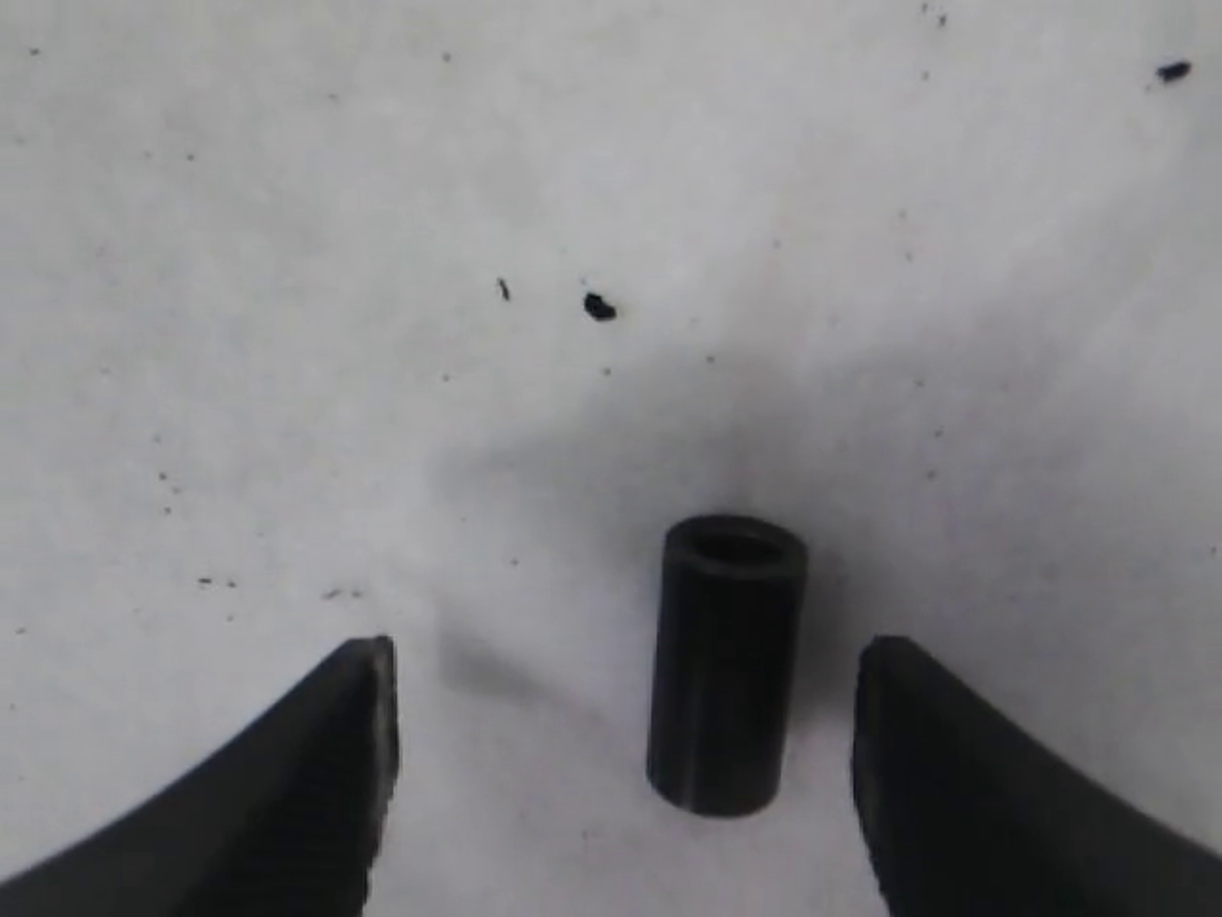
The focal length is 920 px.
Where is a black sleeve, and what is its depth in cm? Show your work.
Pixel: (730, 661)
Endpoints: (709, 816), (739, 516)
Size in the image = √((739 - 709)² + (816 - 516)²) = 301 px
Actual size ≈ 3.9 cm
Depth = focal length · actual size / size in the image = 920 · 3.9 / 301 = 11.9 cm
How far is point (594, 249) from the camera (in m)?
0.119
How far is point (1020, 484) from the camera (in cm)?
12.3
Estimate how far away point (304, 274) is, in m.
0.125
